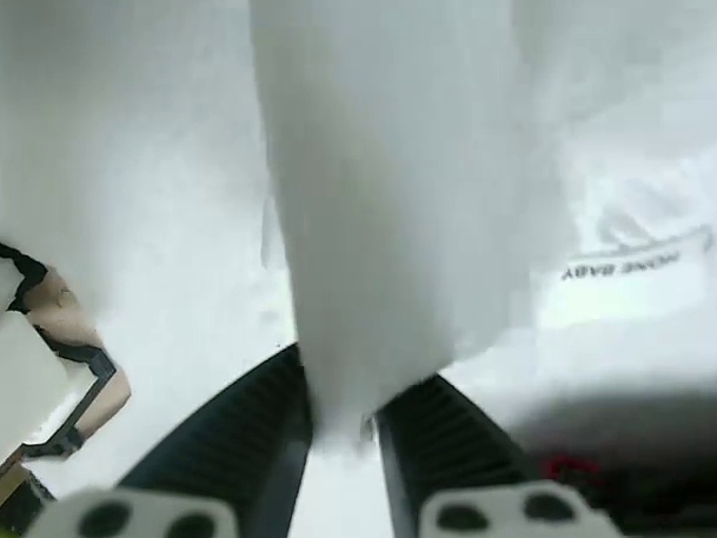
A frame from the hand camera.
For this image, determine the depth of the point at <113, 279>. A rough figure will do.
21 centimeters, roughly.
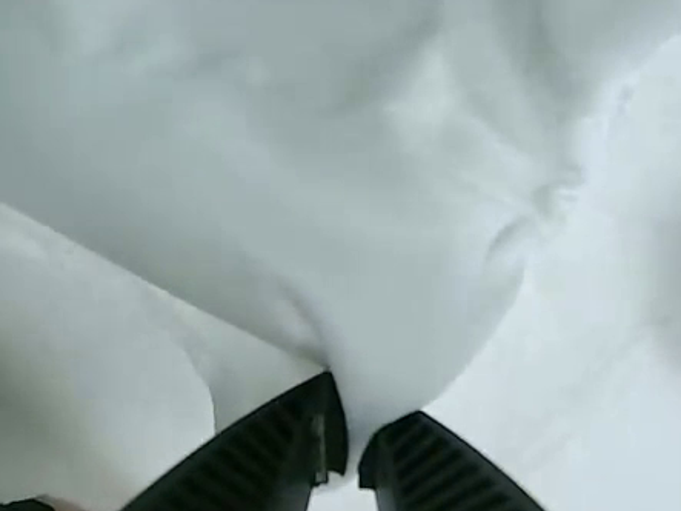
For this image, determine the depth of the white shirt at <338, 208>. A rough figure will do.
14 centimeters, roughly.
